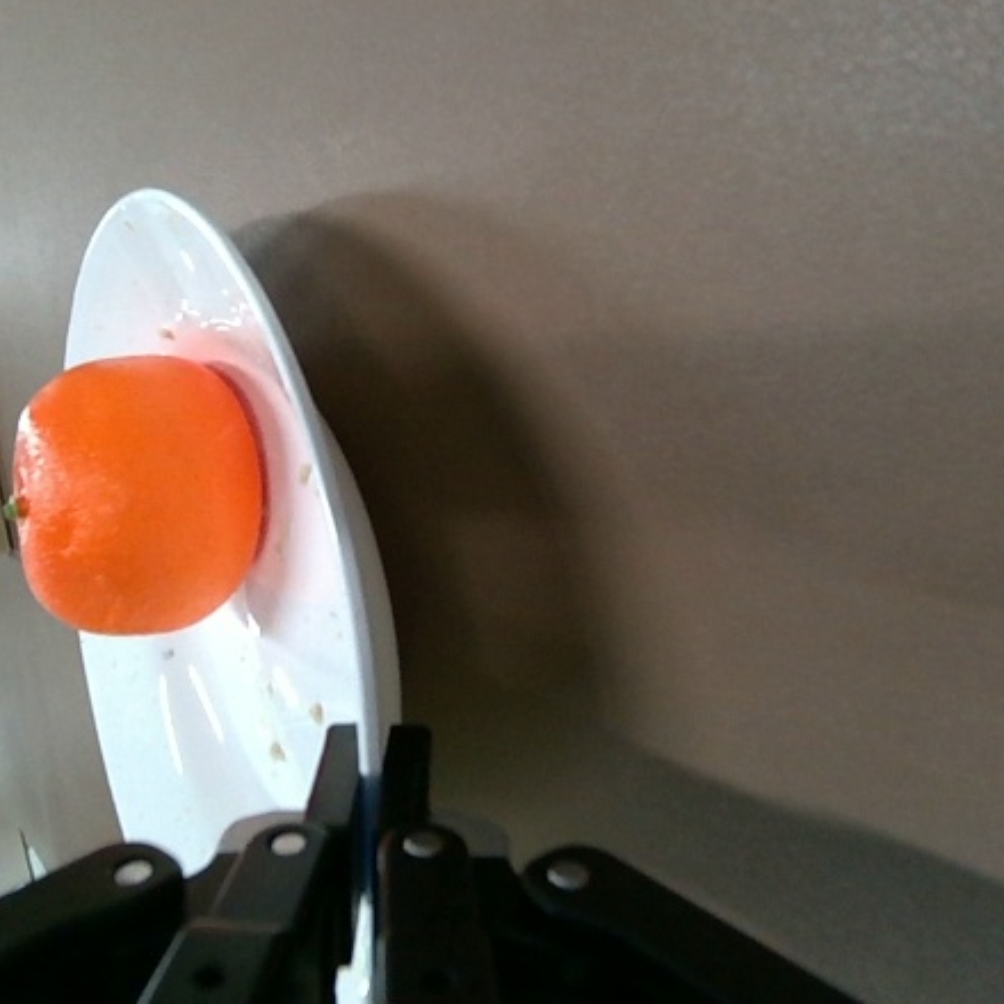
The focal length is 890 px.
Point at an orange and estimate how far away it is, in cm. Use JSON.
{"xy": [140, 494], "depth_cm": 20.5}
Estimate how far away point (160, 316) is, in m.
0.232
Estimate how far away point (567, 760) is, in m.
0.172
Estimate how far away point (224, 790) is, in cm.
26.5
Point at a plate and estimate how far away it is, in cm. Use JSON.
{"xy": [172, 254], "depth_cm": 21.1}
